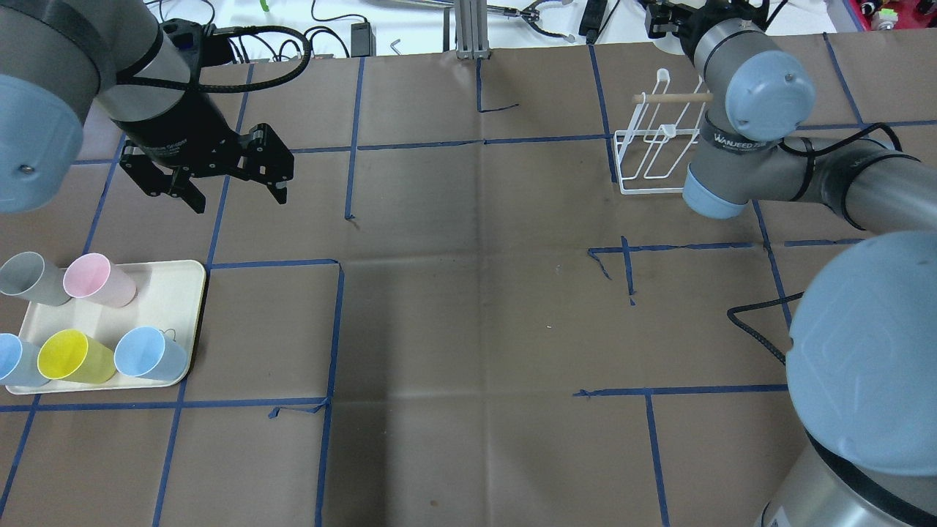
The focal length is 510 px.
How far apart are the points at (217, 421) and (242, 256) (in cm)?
28.3
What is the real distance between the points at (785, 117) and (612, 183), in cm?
43.4
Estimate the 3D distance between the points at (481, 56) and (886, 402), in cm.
96.9
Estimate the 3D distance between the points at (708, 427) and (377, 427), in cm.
49.1
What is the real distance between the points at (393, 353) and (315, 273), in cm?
20.4
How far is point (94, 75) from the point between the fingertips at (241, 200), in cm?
26.3
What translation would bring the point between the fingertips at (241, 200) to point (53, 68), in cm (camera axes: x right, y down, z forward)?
2.6, -3.7, -29.0
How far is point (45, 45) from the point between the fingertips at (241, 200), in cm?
29.6
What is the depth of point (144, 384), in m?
0.821
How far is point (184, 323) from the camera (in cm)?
86.1
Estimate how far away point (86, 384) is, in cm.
80.7
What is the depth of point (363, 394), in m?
0.797
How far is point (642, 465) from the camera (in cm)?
73.6
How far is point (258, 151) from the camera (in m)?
0.483
